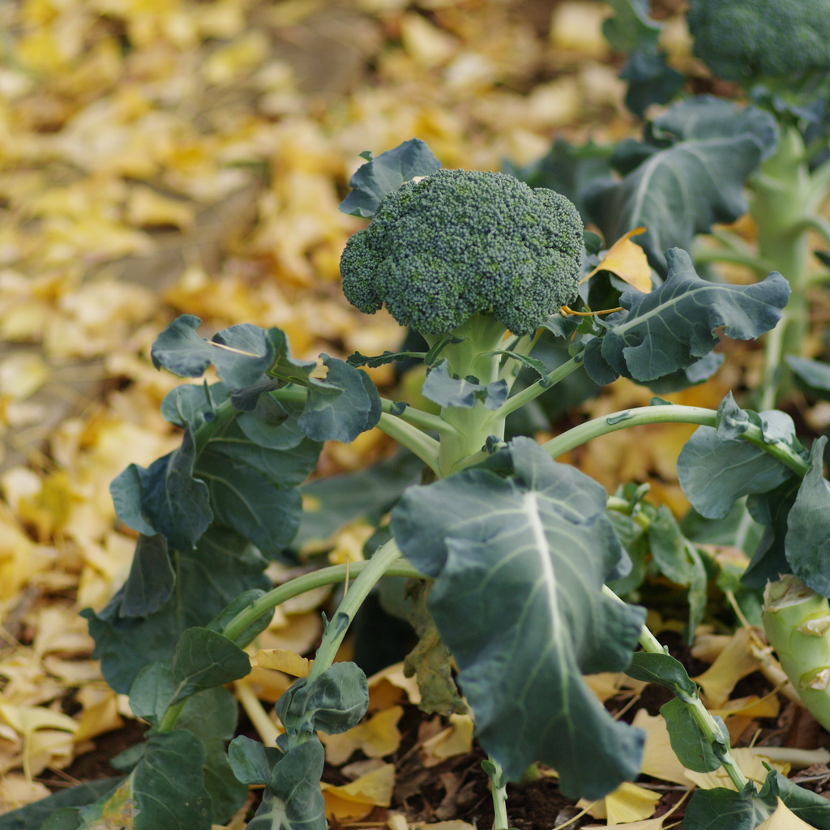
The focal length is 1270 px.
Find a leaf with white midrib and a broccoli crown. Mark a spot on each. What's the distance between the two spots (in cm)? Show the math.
Leaf with white midrib: at (529, 613), depth: about 57.8 cm
Broccoli crown: at (467, 253), depth: about 66.7 cm
Gap in the image plane: about 17.7 cm
Depth gap = 66.7 - 57.8 = 8.9 cm
Distance = sqrt(gap in the image plane^2 + depth gap^2) = sqrt(17.7^2 + 8.9^2) = 19.8 cm
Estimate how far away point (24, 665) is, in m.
0.865
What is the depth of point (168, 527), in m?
0.732
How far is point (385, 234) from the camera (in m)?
0.696
